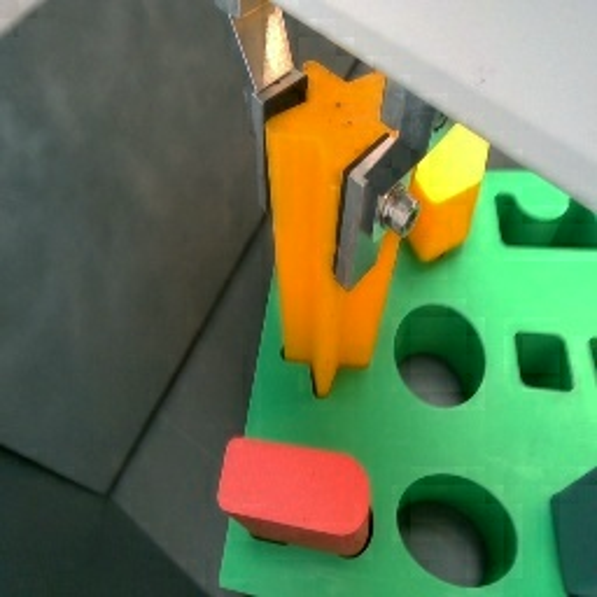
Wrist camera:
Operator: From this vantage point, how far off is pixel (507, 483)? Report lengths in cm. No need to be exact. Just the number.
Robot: 18
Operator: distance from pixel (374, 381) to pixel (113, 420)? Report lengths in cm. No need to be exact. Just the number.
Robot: 19
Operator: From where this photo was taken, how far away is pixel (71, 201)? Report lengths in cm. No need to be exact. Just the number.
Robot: 26
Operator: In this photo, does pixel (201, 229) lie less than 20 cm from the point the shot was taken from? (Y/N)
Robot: N
